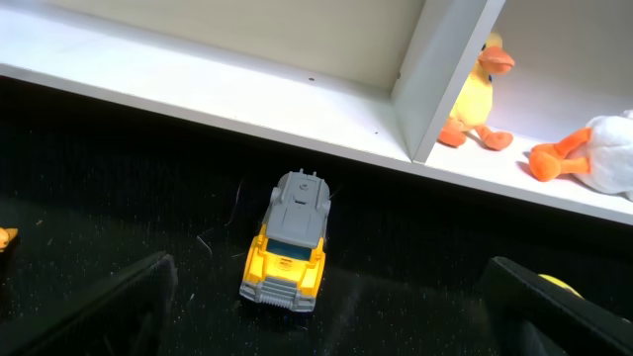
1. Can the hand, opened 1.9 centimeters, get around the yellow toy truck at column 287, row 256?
No.
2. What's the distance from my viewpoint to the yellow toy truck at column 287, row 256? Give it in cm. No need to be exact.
23 centimeters.
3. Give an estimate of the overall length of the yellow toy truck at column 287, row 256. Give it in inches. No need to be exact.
4 inches.
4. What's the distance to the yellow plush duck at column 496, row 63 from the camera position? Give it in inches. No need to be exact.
13 inches.
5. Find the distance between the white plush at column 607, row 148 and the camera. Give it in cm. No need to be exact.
30 centimeters.
